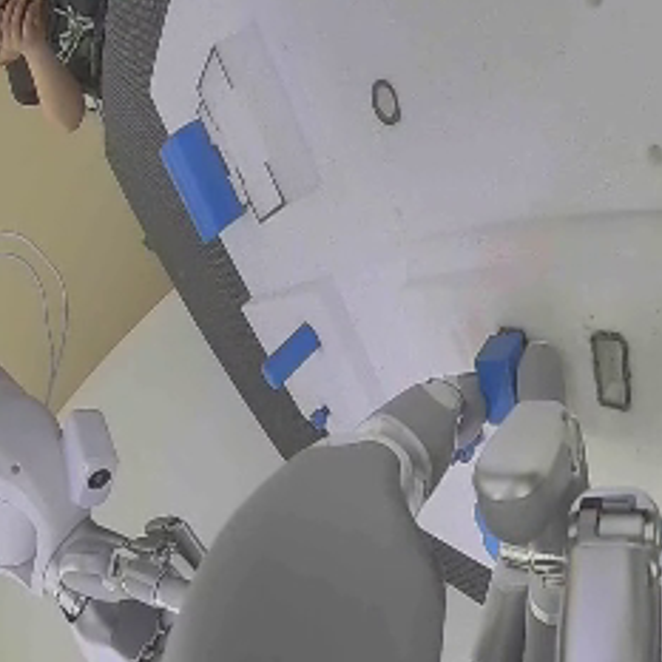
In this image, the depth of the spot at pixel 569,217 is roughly four inches.
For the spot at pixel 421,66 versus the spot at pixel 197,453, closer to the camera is the spot at pixel 421,66.
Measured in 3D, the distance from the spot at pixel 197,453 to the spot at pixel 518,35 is fifty-nine inches.
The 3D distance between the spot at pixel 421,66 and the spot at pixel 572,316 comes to three inches.
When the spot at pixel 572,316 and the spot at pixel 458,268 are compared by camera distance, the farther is the spot at pixel 458,268.
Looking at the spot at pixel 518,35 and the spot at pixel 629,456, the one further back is the spot at pixel 629,456.
